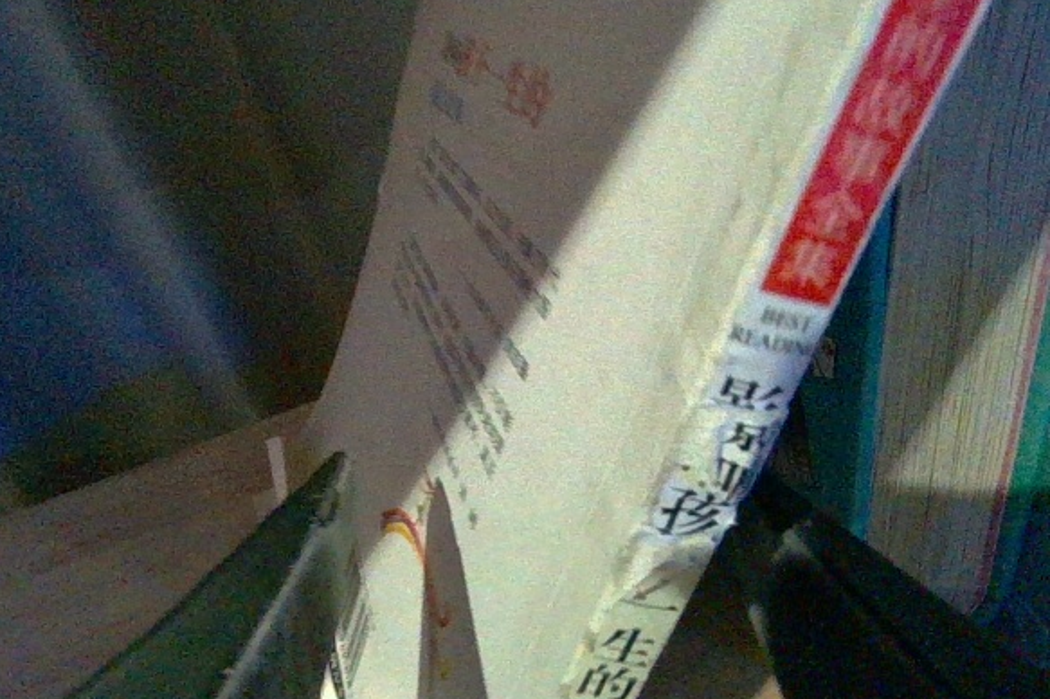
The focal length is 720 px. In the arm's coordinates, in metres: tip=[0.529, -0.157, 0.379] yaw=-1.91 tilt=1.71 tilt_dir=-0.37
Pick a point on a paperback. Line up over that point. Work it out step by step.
Paperback: pixel (618, 249)
Going straight down, the gripper lands at: (535, 482)
Gap right in the image ≈ 0.015 m
Gap up in the image ≈ -0.003 m
Image right, in the arm's axes = (cos(yaw), sin(yaw)) = (cos(-1.91), sin(-1.91)) = (-0.333, -0.943)
Image up, in the arm's axes = (-sin(yaw), cos(yaw)) = (0.943, -0.333)
Move = gap right * image right + gap up * image up = 0.015 * (-0.333, -0.943) + (-0.003) * (0.943, -0.333) = (-0.008, -0.013) m
Goal = tip + move = (0.529, -0.157) + (-0.008, -0.013) = (0.521, -0.170) m
Distance to move = sqrt((-0.008)^2 + (-0.013)^2) = 0.015 m
Lined up already (within 0.02 m)? 0.015 < 0.02, so yes
